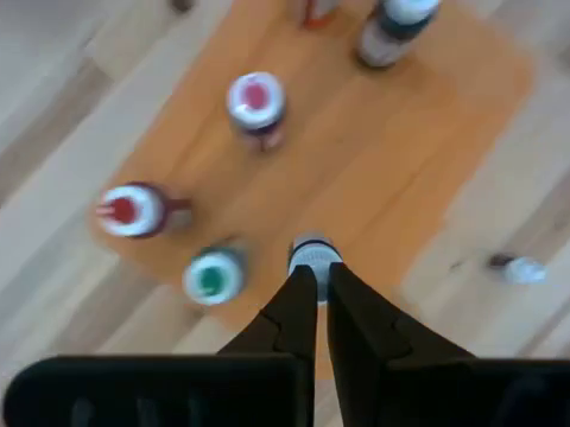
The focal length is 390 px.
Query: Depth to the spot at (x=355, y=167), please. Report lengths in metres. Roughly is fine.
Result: 0.31 m
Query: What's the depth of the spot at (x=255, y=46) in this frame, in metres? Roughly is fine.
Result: 0.30 m
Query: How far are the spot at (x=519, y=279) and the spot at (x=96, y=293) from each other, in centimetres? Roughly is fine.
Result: 33 cm
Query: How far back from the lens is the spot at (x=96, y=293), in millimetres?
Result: 304 mm
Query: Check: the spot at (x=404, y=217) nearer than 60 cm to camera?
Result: yes
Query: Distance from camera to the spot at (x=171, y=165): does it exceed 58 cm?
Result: no
